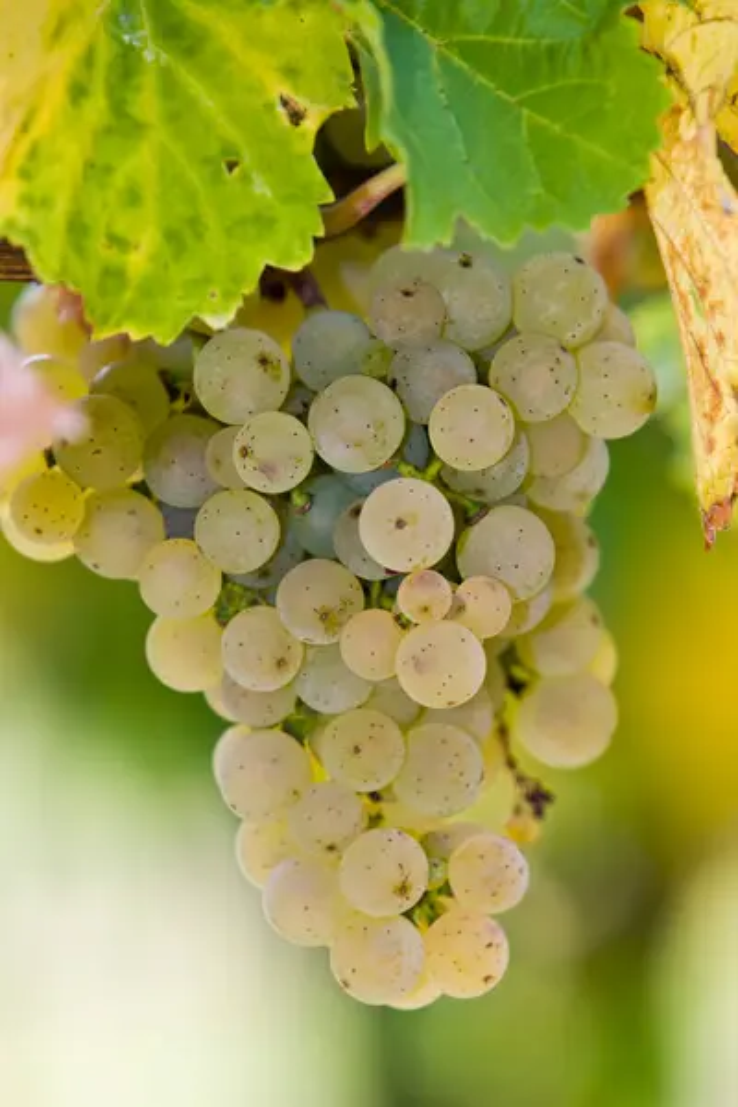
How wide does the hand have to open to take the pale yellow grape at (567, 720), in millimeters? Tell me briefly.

Side to side, the width of the pale yellow grape at (567, 720) is about 14 mm.

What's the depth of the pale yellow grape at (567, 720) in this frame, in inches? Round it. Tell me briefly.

The pale yellow grape at (567, 720) is at a depth of 11 in.

